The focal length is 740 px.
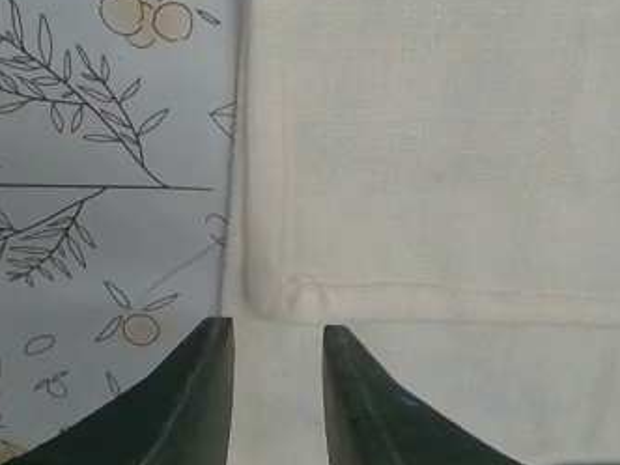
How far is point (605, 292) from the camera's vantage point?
0.654 feet

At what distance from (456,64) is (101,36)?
0.255 feet

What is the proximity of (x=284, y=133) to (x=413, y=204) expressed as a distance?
37 millimetres

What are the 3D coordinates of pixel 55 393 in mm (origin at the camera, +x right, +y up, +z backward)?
(-67, -42, -188)

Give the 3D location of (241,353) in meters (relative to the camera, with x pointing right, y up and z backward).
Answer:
(-0.018, -0.032, -0.191)

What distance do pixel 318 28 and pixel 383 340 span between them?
83 mm

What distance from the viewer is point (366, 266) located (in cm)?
18.5

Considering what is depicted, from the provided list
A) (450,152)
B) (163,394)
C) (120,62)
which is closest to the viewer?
(163,394)

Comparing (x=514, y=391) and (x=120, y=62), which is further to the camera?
(x=514, y=391)

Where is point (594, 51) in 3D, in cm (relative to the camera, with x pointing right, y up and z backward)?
(6.5, 4.1, -17.0)

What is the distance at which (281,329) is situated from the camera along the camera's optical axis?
19.0 centimetres

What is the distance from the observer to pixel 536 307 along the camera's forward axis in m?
0.198

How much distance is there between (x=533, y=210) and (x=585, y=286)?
0.029 m

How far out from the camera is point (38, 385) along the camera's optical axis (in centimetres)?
18.6

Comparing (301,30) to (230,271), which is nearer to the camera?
(301,30)

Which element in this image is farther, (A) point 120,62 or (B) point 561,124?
(B) point 561,124

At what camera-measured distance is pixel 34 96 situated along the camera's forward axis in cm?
15.5

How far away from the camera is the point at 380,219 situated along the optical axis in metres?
0.180

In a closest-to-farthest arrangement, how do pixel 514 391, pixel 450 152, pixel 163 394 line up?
1. pixel 163 394
2. pixel 450 152
3. pixel 514 391

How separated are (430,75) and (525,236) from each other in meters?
0.050

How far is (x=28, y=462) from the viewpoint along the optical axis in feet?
0.248

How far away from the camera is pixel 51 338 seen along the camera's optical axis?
18.1cm

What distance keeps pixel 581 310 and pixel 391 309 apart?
0.053 metres
